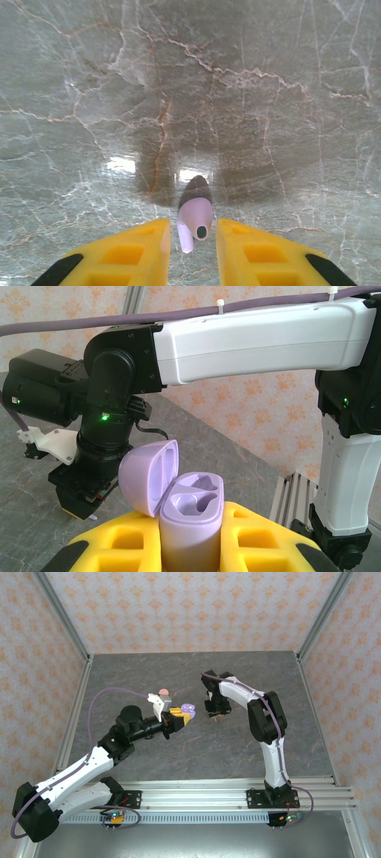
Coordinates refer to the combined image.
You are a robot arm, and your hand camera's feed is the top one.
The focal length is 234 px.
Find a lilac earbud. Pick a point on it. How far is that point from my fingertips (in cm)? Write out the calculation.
Where the fingertips would meet: pixel (193, 228), depth ~ 9.3 cm
Lilac earbud: pixel (195, 219), depth ~ 9.1 cm
Forward = object depth - fingertip depth = 9.1 - 9.3 = -0.2 cm
Right of the fingertips ~ 0.1 cm
Down from the fingertips ~ -0.5 cm
Distance = sqrt(forward**2 + right**2 + down**2) = sqrt((-0.2)**2 + 0.1**2 + (-0.5)**2) = 0.5 cm
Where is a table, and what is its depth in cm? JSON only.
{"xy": [238, 89], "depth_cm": 8.1}
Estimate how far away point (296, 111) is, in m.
0.084
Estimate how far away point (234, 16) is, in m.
0.071
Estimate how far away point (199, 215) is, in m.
0.092
